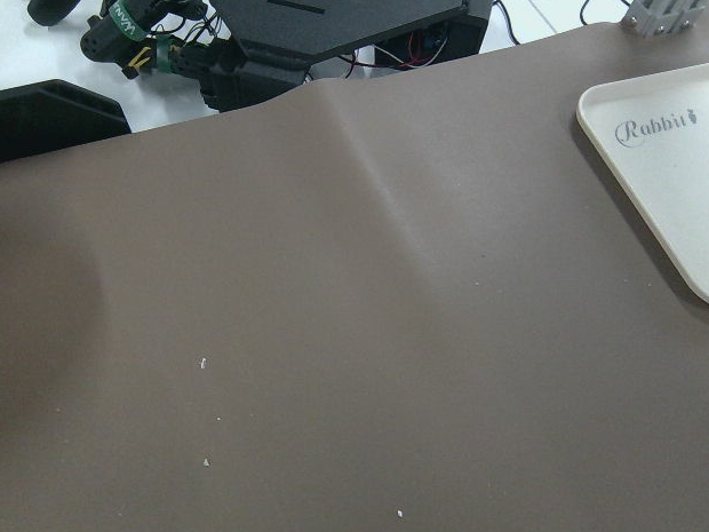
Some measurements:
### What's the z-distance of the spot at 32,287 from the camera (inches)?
The camera is 13.9 inches from the spot at 32,287.

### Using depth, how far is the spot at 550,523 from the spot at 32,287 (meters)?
Best guess: 0.355 meters.

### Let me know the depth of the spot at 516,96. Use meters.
Maybe 0.466 meters.

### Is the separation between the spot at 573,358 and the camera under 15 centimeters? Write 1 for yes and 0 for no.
0

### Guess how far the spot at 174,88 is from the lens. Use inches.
Roughly 23.2 inches.

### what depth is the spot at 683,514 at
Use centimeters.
I'd estimate 30.7 centimeters.

